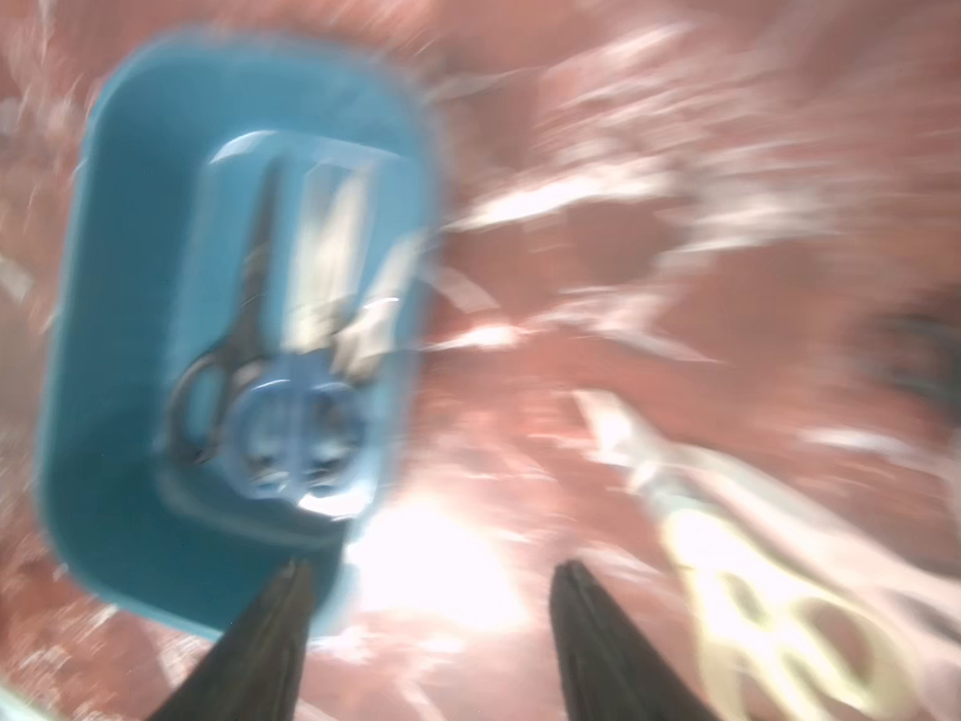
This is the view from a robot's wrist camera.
- the blue scissors near (296,417) lateral position vs fingertips: Left by 71 mm.
- the blue scissors near (296,417) depth value: 222 mm.
